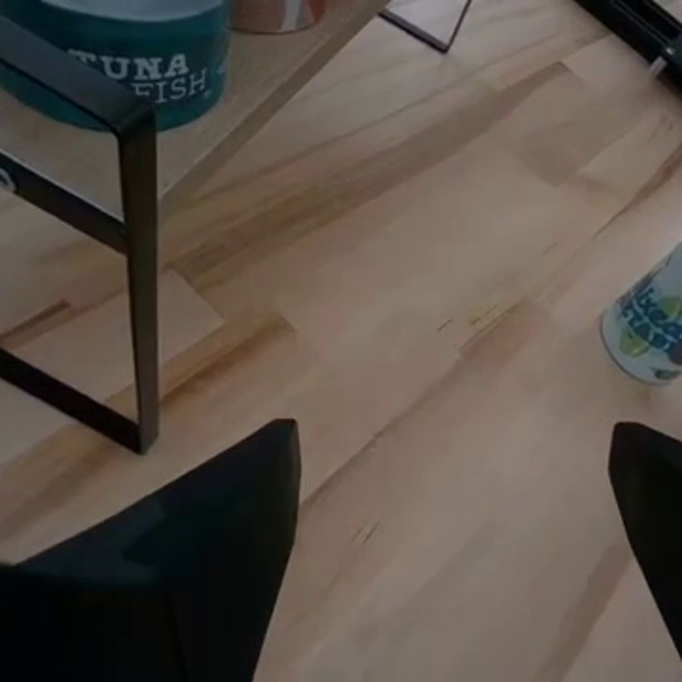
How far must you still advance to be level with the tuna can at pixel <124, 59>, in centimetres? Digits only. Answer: 6.3
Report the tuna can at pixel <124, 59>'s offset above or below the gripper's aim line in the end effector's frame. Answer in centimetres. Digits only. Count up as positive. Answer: 7.0
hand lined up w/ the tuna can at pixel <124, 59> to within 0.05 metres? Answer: nope
